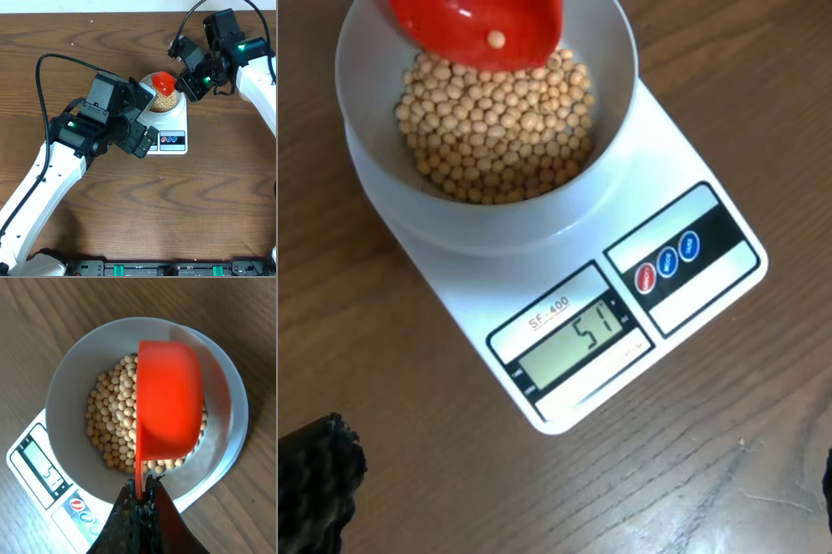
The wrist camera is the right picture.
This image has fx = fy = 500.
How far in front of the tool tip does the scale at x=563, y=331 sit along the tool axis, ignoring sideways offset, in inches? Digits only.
5.6
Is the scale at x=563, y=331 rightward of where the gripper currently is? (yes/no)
no
